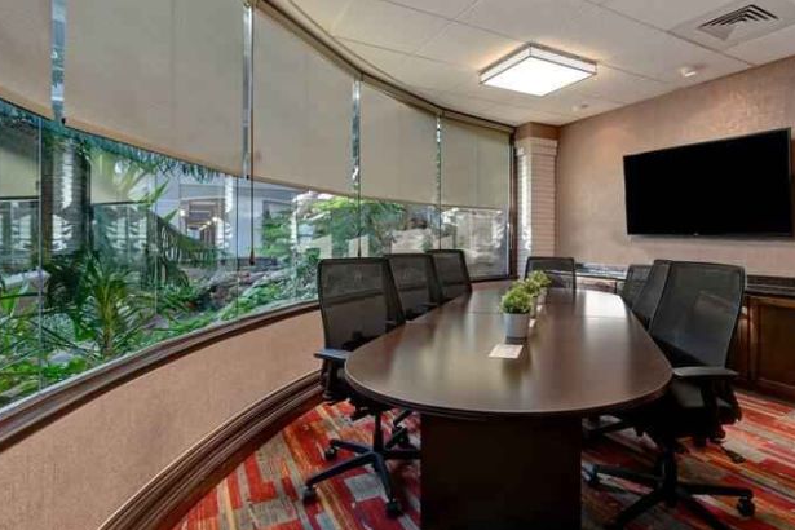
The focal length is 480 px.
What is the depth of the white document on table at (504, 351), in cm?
199.2
